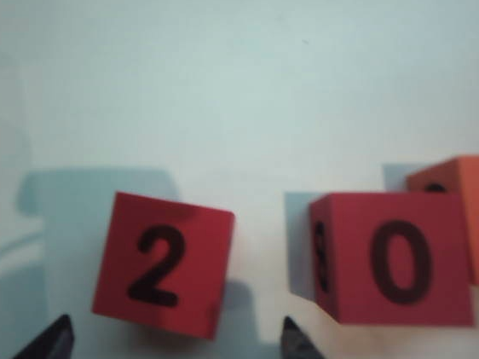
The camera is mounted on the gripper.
In a Ken Burns effect going from the red block at pixel 161,279 to the orange block at pixel 455,175, does the view drift left or right? Format: JSON
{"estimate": "right"}

If the orange block at pixel 455,175 and the red block at pixel 161,279 traded places in a tray, with the orange block at pixel 455,175 moving to where the red block at pixel 161,279 is, which way in the image would the orange block at pixel 455,175 move, left or right? Format: JSON
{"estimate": "left"}

If you crop this photo a little at a time from the bottom edge, which of the orange block at pixel 455,175 or the red block at pixel 161,279 gets cut off first? Format: JSON
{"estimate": "the red block"}

